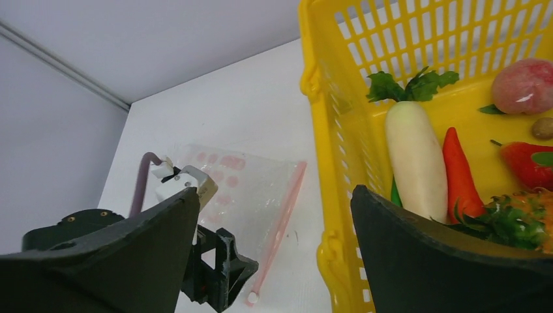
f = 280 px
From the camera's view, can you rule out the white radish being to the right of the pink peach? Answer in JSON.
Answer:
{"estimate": "yes"}
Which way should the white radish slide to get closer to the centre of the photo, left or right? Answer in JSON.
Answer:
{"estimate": "left"}
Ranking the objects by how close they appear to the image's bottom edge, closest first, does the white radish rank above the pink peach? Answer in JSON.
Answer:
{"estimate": "yes"}
